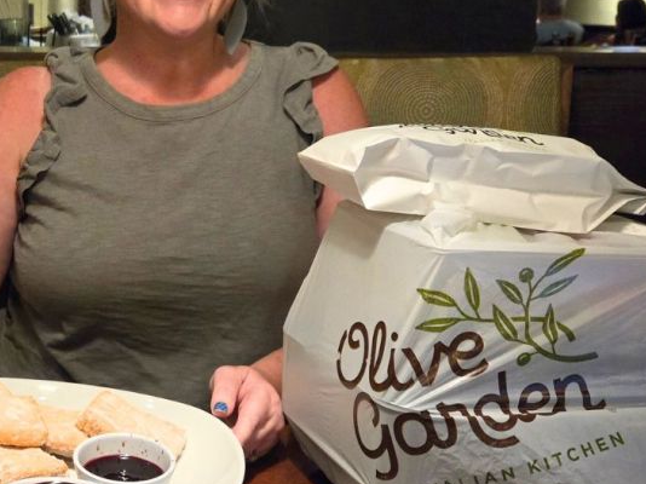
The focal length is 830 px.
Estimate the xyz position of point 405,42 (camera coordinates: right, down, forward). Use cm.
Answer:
(15, -37, 154)

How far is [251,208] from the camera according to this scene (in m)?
1.17

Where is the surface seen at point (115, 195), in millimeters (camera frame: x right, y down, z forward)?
(-289, -65, 1147)

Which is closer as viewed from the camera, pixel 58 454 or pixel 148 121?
pixel 58 454

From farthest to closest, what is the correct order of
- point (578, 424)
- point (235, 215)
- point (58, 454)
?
point (235, 215) > point (58, 454) > point (578, 424)

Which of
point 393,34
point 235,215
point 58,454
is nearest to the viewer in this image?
point 58,454

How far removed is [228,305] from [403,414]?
0.56 m

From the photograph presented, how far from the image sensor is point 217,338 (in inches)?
47.1

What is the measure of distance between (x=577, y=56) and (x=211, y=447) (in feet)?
3.33

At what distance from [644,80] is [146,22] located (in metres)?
0.88

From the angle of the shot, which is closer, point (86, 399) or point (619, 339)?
point (619, 339)

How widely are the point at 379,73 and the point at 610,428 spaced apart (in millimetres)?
871

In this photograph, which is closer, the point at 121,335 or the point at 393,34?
the point at 121,335

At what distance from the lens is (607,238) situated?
2.28 feet

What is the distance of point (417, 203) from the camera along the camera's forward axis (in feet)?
2.31

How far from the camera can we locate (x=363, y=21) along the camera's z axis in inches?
59.8

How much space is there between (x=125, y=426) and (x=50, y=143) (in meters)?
0.51

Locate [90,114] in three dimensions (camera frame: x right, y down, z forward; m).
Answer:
(-0.34, -0.18, 1.18)

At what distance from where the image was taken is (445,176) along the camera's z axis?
712mm

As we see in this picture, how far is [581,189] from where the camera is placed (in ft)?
2.38

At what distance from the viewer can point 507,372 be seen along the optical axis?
2.15 ft

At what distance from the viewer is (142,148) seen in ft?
3.83

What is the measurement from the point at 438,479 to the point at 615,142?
3.26 feet
